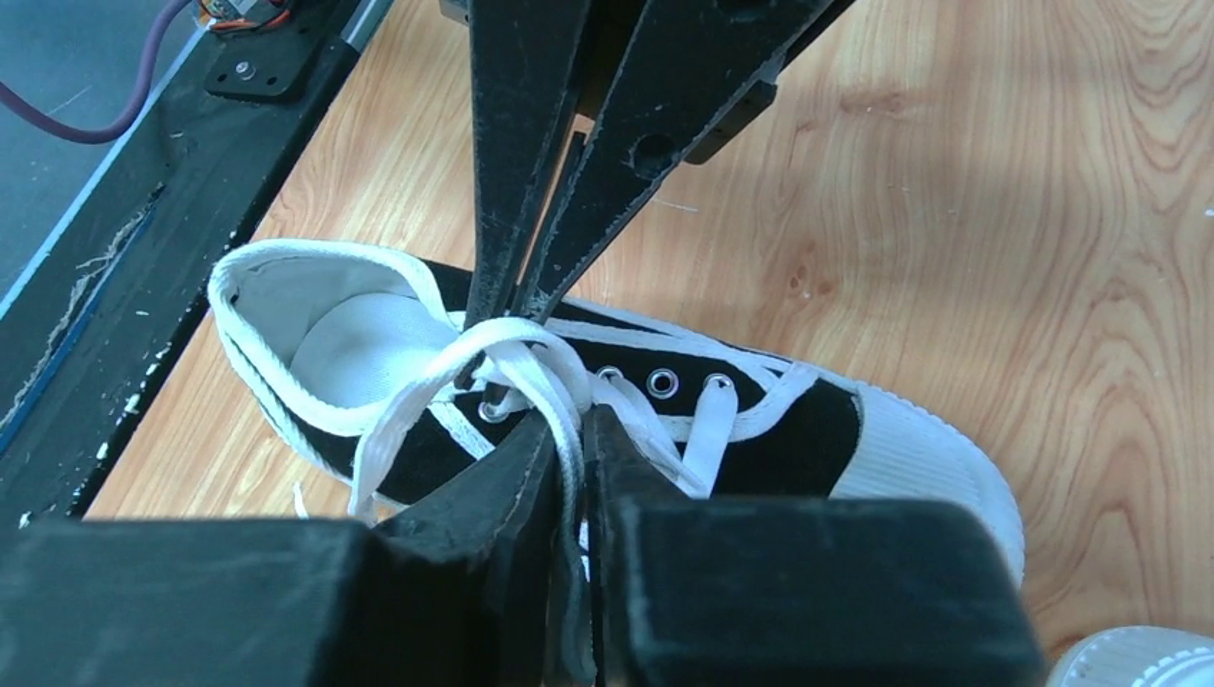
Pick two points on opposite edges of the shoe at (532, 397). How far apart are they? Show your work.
True size ≈ 21.1 cm
Endpoints: (233, 367), (972, 442)
Size in pixels = √((972 − 233)² + (442 − 367)²) = 743 px
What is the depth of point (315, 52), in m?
0.36
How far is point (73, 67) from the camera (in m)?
0.43
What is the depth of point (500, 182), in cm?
11.5
